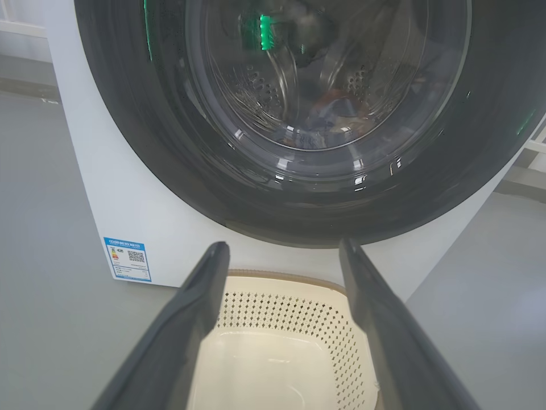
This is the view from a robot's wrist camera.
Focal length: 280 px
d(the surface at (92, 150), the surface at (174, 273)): 249 mm.
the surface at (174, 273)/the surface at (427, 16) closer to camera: The surface at (427, 16).
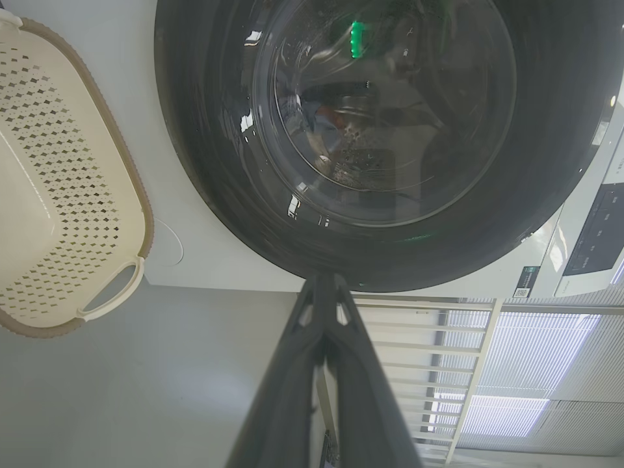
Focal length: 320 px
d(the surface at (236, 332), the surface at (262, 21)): 895 mm.
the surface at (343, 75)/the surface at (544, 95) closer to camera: The surface at (544, 95).
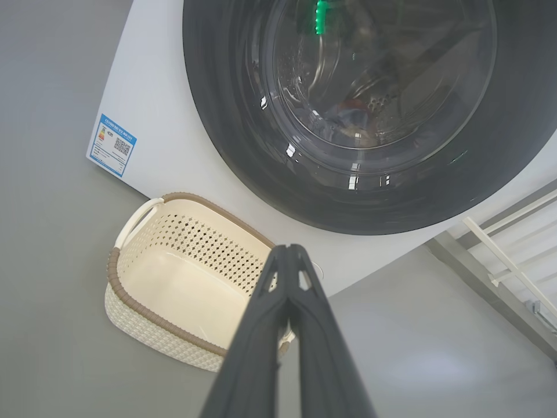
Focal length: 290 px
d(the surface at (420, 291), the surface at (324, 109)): 987 mm.
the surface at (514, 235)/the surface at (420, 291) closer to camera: The surface at (420, 291).
